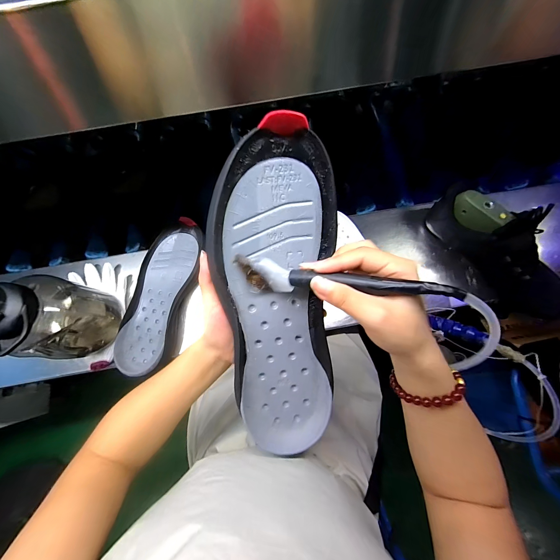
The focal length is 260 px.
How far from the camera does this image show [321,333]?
25.6 cm

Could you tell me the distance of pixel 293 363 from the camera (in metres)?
0.270

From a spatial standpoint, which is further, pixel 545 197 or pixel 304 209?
pixel 545 197

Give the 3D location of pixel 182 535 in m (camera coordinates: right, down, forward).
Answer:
(-0.066, 0.173, 0.172)

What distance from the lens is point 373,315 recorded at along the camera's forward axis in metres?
0.187

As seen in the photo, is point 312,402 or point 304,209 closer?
point 304,209

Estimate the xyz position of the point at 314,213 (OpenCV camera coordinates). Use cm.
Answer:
(3.2, -6.2, 23.8)

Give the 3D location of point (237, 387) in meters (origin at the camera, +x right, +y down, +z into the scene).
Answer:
(-0.043, 0.109, 0.258)

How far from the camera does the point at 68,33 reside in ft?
1.473

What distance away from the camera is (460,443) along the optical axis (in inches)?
8.70

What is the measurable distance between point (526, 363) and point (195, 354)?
0.409 m

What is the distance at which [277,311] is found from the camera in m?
0.258

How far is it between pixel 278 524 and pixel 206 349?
0.152 m

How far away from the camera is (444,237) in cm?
51.3

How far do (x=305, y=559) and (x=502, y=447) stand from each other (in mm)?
1327

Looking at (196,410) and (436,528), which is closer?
(436,528)

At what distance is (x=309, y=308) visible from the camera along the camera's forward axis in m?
0.258

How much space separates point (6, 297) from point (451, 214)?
0.714m

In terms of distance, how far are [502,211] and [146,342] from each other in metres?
0.675

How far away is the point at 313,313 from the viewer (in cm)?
25.7

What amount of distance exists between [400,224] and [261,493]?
0.532 metres

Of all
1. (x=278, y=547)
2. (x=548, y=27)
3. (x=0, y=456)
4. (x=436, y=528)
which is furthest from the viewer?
(x=0, y=456)

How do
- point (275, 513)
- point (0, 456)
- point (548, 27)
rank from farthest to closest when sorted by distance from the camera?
point (0, 456), point (548, 27), point (275, 513)
